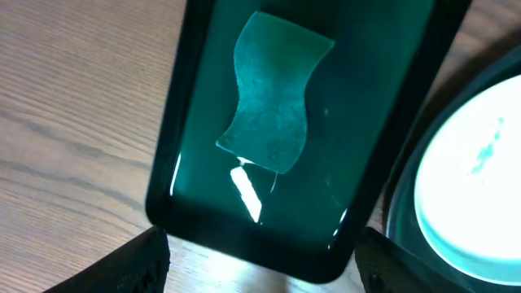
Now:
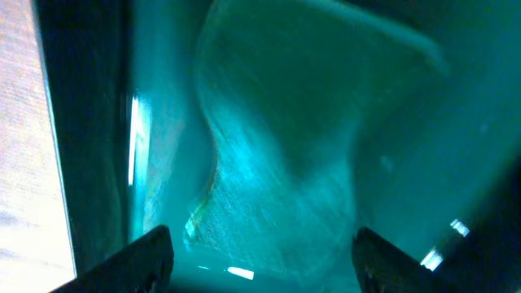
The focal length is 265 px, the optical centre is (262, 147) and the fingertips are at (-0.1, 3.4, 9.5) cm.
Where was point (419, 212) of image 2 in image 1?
[347, 144]
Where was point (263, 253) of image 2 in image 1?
[258, 150]
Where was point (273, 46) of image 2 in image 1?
[267, 39]
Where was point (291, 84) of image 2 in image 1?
[273, 55]
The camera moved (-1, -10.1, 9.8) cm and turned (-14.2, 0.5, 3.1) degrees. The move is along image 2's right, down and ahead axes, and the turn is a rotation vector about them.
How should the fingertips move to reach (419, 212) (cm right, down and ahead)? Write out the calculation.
Match in image 1: (347, 144)
Lens distortion: small
Corrected for the turn = (347, 144) rotated by (14.2, -0.5, -3.1) degrees = (345, 72)
Parallax in y = 72 − 212 = -140 px
Pixels from centre = 72 − 147 = -75 px
Depth = (focal length × move down − pixels from centre × move ahead) ÷ parallax = (265 × (-10.1) − (-75) × 9.8) ÷ (-140) = (-2676.5 − (-735)) ÷ (-140) = -1941.5 ÷ (-140) = 13.9 cm
Right of the camera = (x − centre x) × depth ÷ focal length = (419 − 262) × 13.9 ÷ 265 = 8.2 cm
Down from the camera = (y − centre y) × depth ÷ focal length = (212 − 147) × 13.9 ÷ 265 = 3.4 cm
Offset = (right, down, depth) − fingertips = (8.2, 3.4, 13.9) − (-0.1, 3.4, 9.5) = (8.3, 0.0, 4.4) cm
Is that point where the fingertips would close? no
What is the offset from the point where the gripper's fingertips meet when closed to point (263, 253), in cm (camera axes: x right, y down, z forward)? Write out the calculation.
Match in image 1: (258, 150)
Lens distortion: small
Corrected for the turn = (258, 150) rotated by (14.2, -0.5, -3.1) degrees = (254, 83)
Parallax in y = 83 − 253 = -170 px
Pixels from centre = 83 − 147 = -64 px
Depth = (focal length × move down − pixels from centre × move ahead) ÷ parallax = (265 × (-10.1) − (-64) × 9.8) ÷ (-170) = (-2676.5 − (-627.2)) ÷ (-170) = -2049.3 ÷ (-170) = 12.1 cm
Right of the camera = (x − centre x) × depth ÷ focal length = (263 − 262) × 12.1 ÷ 265 = 0.0 cm
Down from the camera = (y − centre y) × depth ÷ focal length = (253 − 147) × 12.1 ÷ 265 = 4.8 cm
Offset = (right, down, depth) − fingertips = (0.0, 4.8, 12.1) − (-0.1, 3.4, 9.5) = (0.1, 1.4, 2.6) cm
Is that point where the fingertips would close? no
